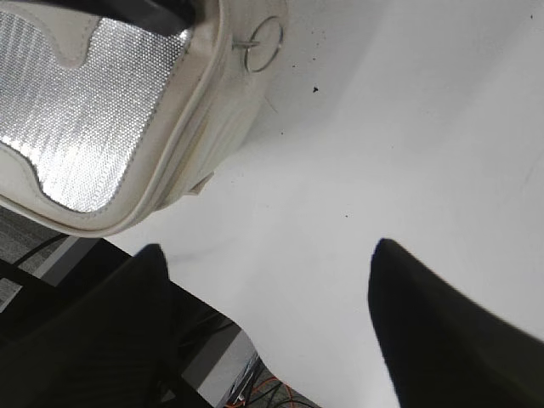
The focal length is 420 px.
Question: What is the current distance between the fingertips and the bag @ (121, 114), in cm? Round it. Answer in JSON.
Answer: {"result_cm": 10}

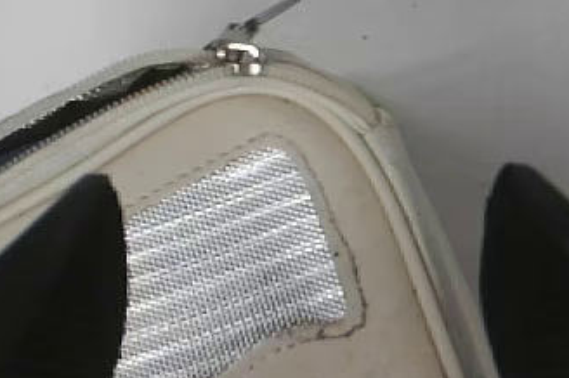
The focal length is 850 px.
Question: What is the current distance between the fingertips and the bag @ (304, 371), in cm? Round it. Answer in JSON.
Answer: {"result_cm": 6}

